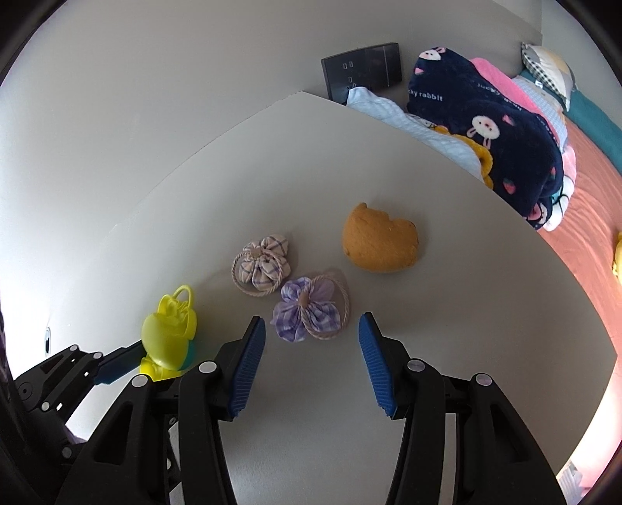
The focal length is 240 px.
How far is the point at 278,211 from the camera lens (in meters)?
0.178

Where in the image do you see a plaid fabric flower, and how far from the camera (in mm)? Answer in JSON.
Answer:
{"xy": [262, 264], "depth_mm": 144}

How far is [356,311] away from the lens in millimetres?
134

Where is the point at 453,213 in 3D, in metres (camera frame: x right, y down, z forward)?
(0.102, -0.034, 0.147)

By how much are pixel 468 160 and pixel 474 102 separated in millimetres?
146

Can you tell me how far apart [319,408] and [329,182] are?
158 millimetres

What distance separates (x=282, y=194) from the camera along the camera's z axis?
0.185 m

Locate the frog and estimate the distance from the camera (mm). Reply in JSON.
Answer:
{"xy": [167, 333], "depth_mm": 119}

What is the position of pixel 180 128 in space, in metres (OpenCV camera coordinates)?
(-0.153, -0.156, 0.220)

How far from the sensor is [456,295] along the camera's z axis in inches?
4.86

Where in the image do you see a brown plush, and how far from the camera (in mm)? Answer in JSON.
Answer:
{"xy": [381, 241], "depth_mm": 121}

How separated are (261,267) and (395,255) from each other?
0.258 ft

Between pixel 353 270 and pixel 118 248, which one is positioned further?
pixel 118 248

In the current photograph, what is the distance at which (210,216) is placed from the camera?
0.192m

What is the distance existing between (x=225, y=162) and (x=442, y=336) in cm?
24.5

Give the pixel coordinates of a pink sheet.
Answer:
(591,217)

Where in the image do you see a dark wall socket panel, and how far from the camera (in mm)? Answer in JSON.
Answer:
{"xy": [361, 65], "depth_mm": 274}

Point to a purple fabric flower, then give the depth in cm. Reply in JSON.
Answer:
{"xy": [311, 313], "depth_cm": 12.7}

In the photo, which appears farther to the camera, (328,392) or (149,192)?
(149,192)

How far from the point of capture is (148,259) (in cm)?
19.0

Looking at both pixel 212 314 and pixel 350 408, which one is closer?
pixel 350 408

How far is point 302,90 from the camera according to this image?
0.272 meters

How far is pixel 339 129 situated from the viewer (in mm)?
209
